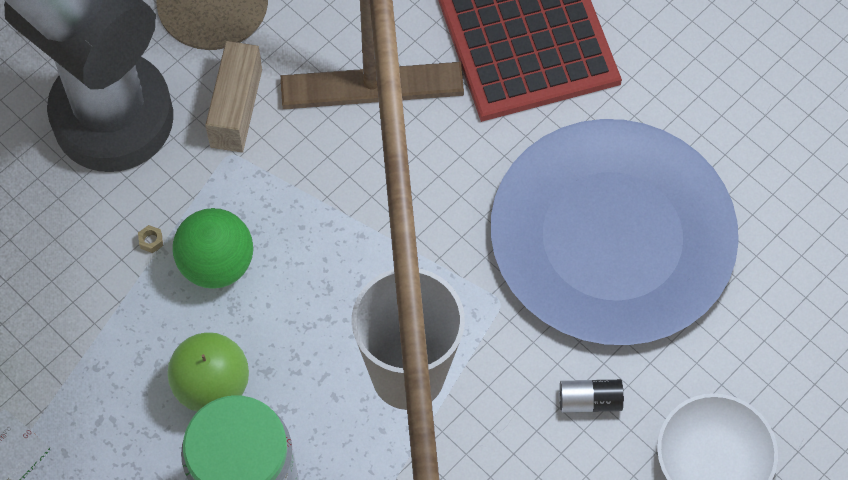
> Say the depth of the cup.
A) 1.18 metres
B) 0.81 metres
A
> Could a parallel gripper set to 0.09 metres close around the ball?
A) Yes
B) No
A
> I'm wondering whether the plate near x=614, y=232 is less wide than 0.1 metres.
A) Yes
B) No
B
